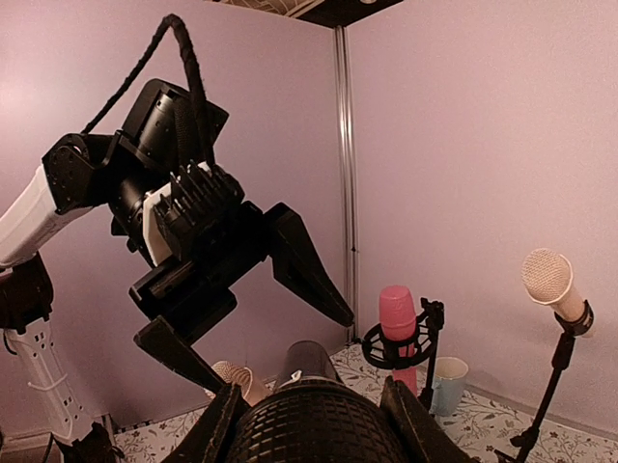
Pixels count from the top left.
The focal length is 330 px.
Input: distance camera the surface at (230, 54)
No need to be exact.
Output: 67 centimeters
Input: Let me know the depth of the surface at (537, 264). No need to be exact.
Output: 24 centimeters
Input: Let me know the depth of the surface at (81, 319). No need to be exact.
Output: 55 centimeters
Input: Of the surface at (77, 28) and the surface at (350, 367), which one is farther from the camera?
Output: the surface at (350, 367)
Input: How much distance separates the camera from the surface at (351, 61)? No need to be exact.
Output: 84 centimeters
